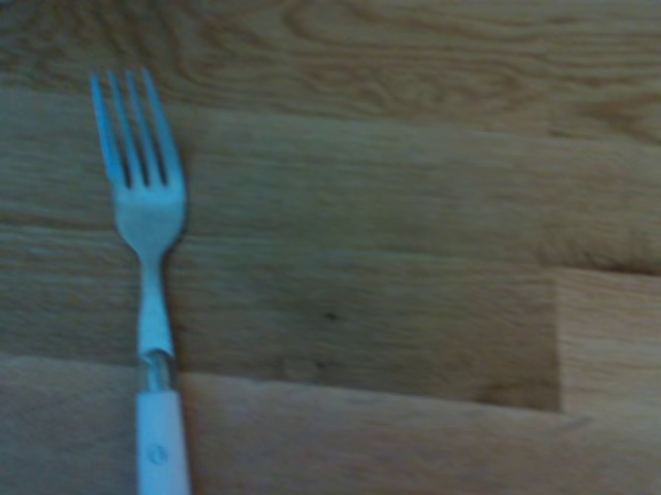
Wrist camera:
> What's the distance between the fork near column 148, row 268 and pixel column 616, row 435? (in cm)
17.8 centimeters
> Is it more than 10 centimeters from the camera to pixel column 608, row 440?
Yes
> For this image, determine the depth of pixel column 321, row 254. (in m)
0.238 meters
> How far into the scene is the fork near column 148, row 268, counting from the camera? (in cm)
23.2 centimeters
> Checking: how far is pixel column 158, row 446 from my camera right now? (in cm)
20.4 centimeters
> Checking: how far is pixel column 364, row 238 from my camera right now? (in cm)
23.9 centimeters
